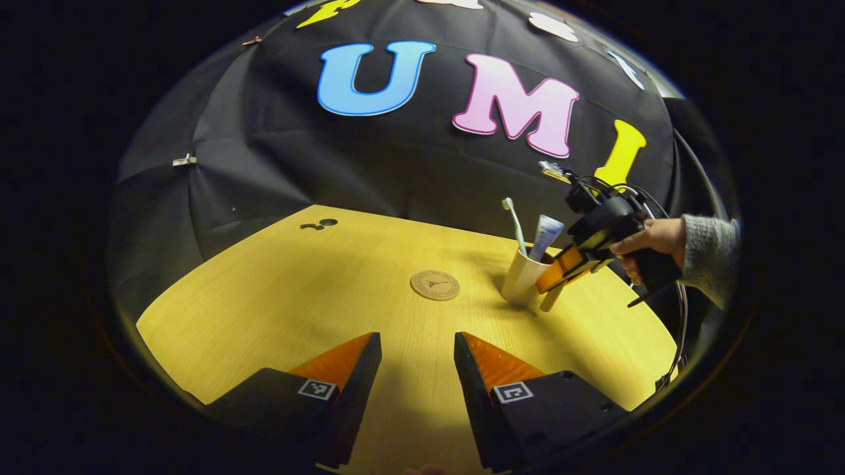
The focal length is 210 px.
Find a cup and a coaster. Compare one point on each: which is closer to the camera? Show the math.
Cup: pixel (522, 284), depth: about 33.1 cm
Coaster: pixel (436, 285), depth: about 38.1 cm
Depths: 33.1 < 38.1
Closer: cup
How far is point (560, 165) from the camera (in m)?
0.507
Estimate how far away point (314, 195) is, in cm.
66.9
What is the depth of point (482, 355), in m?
0.116
